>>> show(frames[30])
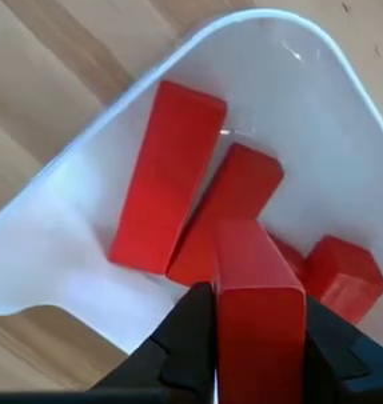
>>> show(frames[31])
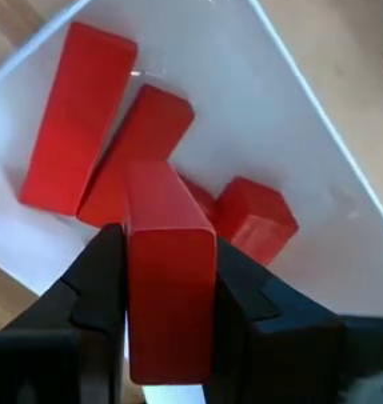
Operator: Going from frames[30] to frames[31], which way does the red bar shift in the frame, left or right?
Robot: left
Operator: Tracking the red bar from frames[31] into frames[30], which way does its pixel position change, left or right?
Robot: right
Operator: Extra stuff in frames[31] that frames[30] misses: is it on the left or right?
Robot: right
